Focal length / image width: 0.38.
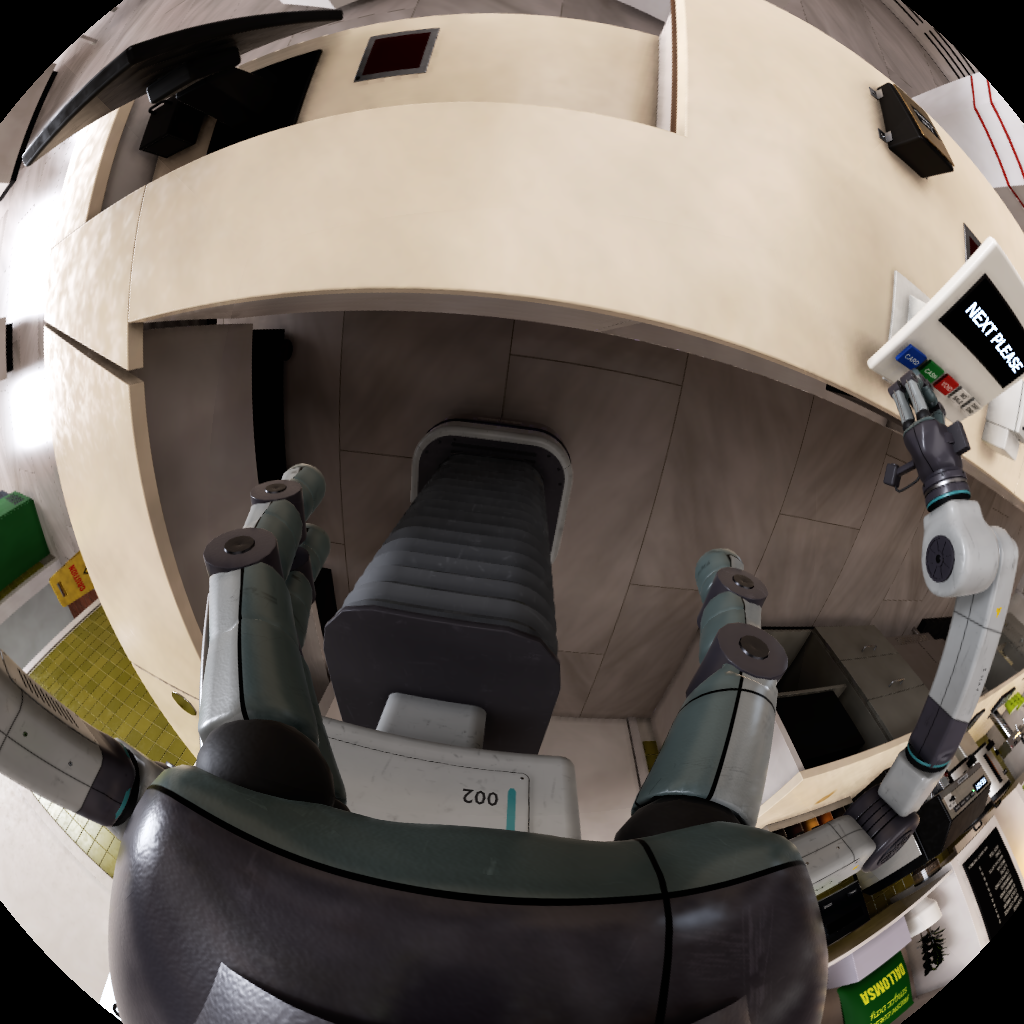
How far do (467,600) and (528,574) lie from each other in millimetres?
116

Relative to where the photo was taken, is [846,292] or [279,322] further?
[279,322]

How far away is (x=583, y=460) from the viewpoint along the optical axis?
133.3cm

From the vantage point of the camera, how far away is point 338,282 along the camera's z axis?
0.36 m

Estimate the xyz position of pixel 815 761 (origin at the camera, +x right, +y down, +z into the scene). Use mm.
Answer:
(1358, 1116, 1094)

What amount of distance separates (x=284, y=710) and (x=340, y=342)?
143.2cm

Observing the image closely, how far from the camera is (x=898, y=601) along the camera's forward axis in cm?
155.3

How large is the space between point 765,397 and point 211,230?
1618mm

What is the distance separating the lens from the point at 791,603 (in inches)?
61.29

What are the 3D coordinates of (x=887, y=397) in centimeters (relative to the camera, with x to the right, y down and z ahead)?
(56.5, -17.2, 36.8)

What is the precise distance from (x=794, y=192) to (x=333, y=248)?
581mm

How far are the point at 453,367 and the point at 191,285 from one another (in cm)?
92.2

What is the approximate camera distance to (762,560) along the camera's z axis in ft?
4.80

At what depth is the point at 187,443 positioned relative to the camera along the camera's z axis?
79.4 cm

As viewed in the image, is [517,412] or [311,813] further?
[517,412]

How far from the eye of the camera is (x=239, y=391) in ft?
3.23

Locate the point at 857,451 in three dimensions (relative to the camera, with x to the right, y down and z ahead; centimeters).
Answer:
(154.0, -27.0, 122.7)

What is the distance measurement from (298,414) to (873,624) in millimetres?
3320

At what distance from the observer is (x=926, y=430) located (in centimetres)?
22.2

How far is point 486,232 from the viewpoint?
342 millimetres

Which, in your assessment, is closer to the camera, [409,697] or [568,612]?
[409,697]

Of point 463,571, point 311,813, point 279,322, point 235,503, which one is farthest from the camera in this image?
point 279,322

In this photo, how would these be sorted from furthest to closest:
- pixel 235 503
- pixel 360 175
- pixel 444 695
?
pixel 235 503 → pixel 444 695 → pixel 360 175
